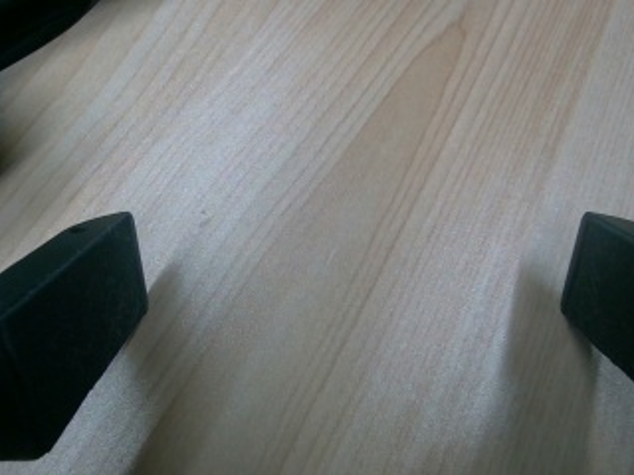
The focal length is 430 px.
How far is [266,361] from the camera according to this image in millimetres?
90

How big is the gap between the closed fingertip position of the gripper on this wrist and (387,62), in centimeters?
5.7

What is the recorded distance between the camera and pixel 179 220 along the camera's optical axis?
102 mm

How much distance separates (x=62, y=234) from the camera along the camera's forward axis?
0.239 feet

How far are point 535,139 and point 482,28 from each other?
0.04m

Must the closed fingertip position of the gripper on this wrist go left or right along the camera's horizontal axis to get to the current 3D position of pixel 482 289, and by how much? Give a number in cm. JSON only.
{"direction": "right", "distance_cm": 2.5}

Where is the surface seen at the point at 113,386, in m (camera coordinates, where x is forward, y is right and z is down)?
(0.088, -0.042, 0.031)

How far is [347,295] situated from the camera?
0.10 meters

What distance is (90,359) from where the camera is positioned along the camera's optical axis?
6.7 cm

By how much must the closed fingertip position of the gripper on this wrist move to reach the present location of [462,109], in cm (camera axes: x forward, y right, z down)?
(0.2, 2.7, -4.1)

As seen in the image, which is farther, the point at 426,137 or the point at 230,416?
the point at 426,137

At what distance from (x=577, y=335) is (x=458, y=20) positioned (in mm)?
95

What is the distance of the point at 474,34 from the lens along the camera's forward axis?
126mm

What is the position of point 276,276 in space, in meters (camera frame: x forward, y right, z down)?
(0.097, -0.009, 0.009)

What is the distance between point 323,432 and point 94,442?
1.78 inches

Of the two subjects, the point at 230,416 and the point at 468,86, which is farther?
the point at 468,86

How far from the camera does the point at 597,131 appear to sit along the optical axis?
0.367ft

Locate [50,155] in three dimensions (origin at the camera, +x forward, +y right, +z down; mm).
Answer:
(109, -68, -21)

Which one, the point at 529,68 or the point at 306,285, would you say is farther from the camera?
the point at 529,68

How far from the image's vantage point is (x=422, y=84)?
0.12 m

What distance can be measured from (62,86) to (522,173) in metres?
0.12

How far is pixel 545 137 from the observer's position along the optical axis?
0.364ft

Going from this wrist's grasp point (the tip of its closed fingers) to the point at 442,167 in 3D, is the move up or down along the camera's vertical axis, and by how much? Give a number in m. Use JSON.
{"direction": "up", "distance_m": 0.024}

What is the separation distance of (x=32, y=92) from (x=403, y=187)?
10.3cm
